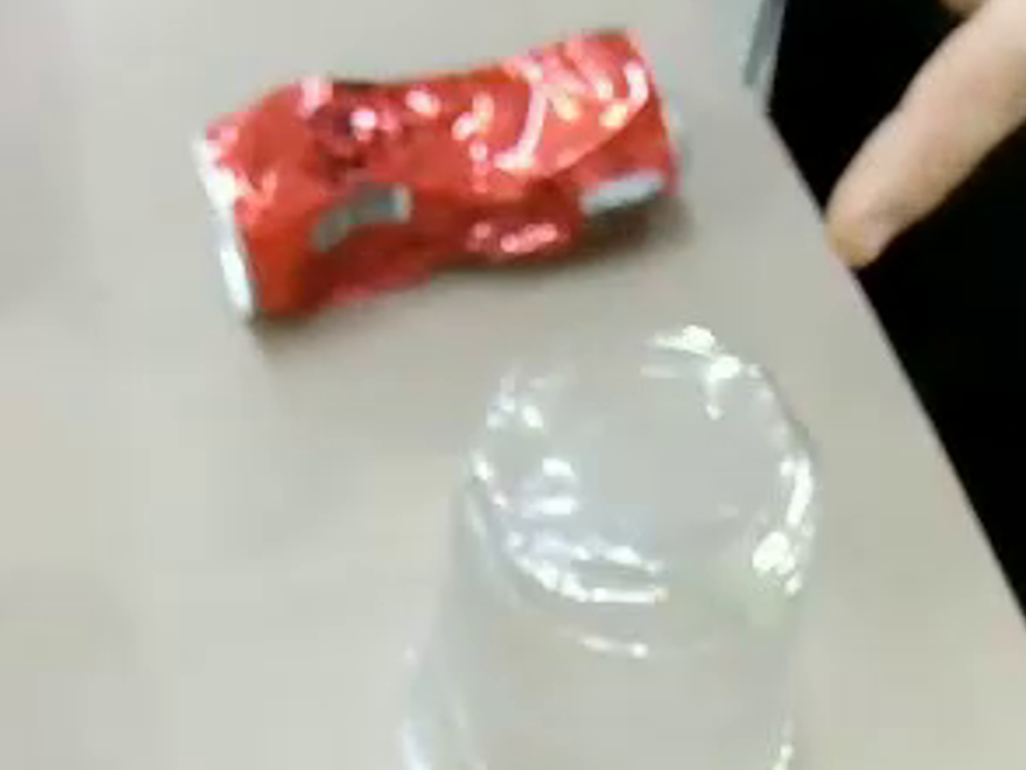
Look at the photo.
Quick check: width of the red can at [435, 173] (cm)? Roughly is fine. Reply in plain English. Maybe 5cm.
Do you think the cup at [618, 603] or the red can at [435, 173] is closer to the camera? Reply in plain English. the cup
